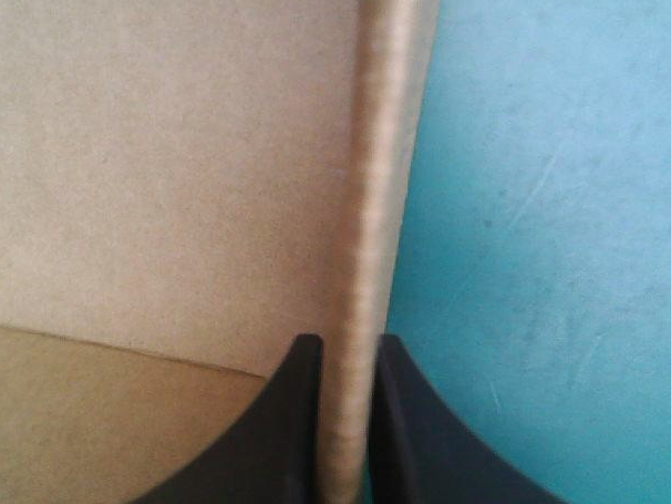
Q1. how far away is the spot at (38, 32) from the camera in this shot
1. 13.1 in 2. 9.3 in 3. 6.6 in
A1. 3.

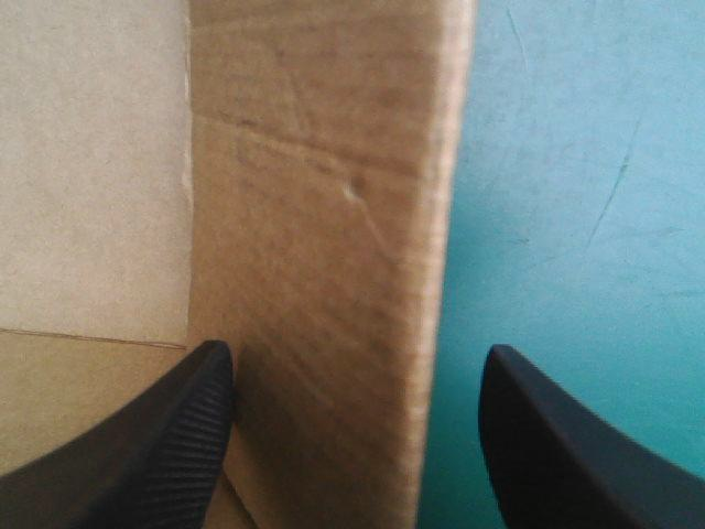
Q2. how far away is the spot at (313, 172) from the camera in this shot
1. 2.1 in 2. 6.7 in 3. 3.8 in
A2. 3.

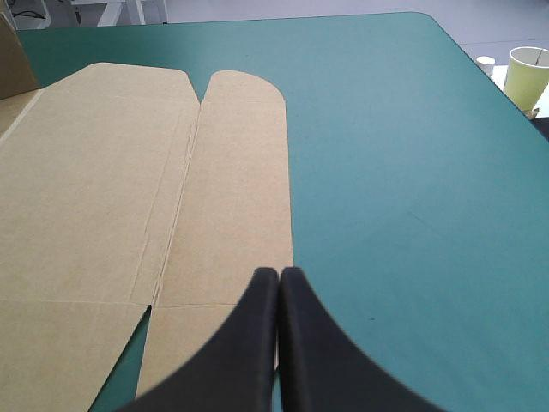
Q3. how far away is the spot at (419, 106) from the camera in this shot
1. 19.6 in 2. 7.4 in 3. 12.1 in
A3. 1.

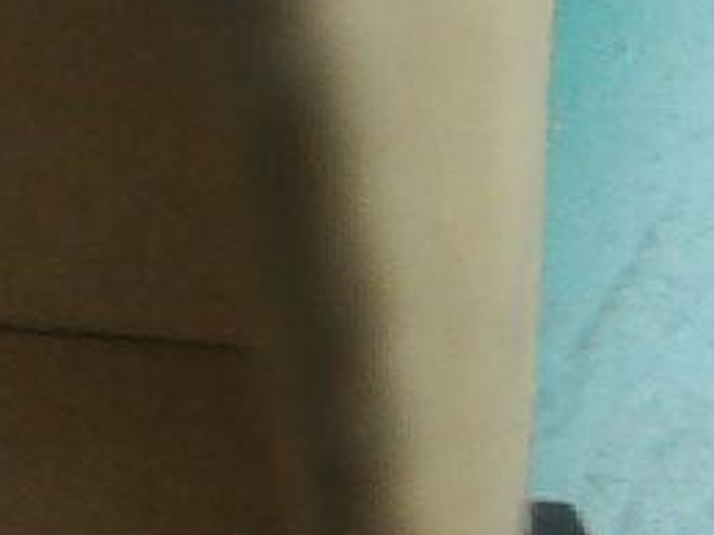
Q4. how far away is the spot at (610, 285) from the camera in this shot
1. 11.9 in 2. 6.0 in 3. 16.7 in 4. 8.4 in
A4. 4.

